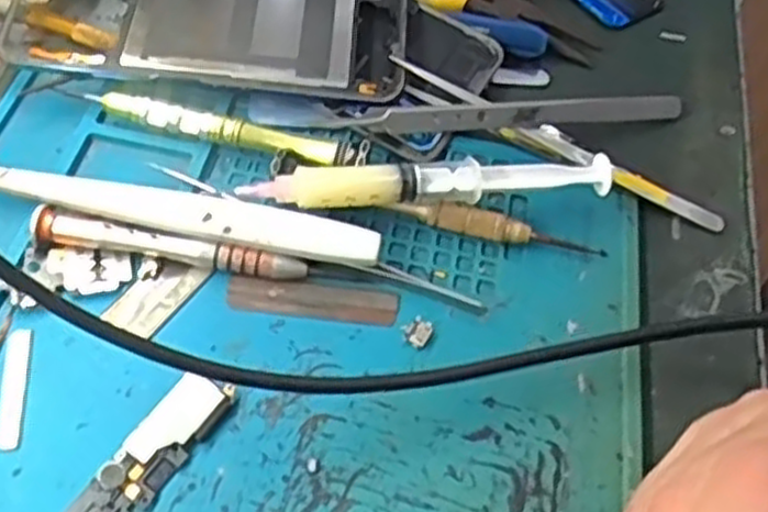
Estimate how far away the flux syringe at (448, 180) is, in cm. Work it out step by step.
Edges: (236, 191), (614, 175)
True span ≈ 13.4 cm
Span in the image = √((614 − 236)² + (191 − 175)²) = 378 px
Focal length ≈ 840 px
Depth = focal length × true span / span in the image = 840 × 13.4 / 378 = 29.8 cm
